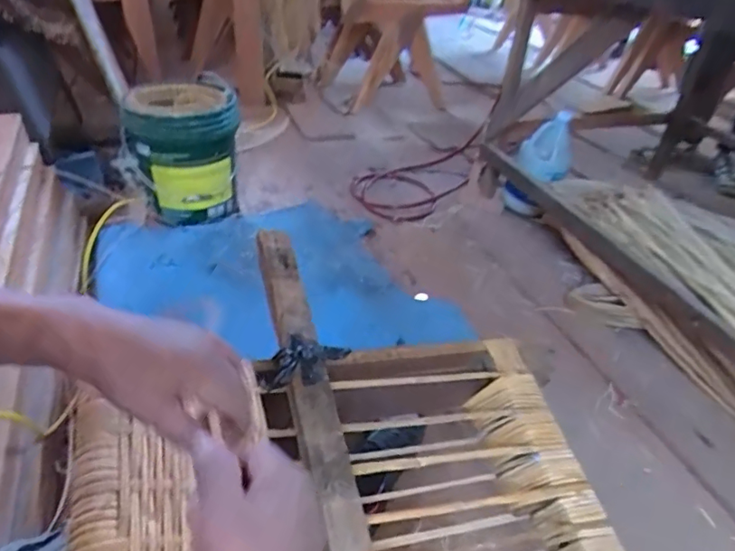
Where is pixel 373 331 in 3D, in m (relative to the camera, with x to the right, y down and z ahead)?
(0.015, 0.131, 1.260)

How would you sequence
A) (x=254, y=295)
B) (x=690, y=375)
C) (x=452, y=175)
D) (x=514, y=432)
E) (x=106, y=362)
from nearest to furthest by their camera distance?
1. (x=106, y=362)
2. (x=514, y=432)
3. (x=690, y=375)
4. (x=254, y=295)
5. (x=452, y=175)

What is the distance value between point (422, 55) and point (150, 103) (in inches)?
66.65

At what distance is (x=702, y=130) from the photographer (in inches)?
76.44

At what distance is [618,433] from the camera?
1036 mm

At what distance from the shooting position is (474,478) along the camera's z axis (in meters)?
0.726

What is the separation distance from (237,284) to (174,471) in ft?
2.845

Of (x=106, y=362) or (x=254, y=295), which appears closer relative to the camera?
(x=106, y=362)

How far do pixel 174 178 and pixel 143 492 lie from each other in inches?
44.49

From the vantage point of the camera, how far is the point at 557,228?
1514mm

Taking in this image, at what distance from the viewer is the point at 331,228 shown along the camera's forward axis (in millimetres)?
1543

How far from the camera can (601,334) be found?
1.261m

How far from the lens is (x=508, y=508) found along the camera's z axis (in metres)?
0.690

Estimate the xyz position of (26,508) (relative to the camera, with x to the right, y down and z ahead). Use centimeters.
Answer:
(-47.8, 32.8, 76.1)

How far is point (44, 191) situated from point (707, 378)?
1533mm

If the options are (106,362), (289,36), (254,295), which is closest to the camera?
(106,362)

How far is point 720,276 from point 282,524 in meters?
1.237

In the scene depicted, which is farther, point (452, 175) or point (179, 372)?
point (452, 175)

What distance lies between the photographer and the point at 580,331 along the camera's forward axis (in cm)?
128.3

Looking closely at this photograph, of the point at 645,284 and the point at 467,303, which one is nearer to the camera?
the point at 645,284

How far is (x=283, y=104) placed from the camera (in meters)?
2.353

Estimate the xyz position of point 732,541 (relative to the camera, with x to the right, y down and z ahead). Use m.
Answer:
(0.585, 0.427, 0.870)

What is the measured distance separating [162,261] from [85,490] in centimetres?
102.9
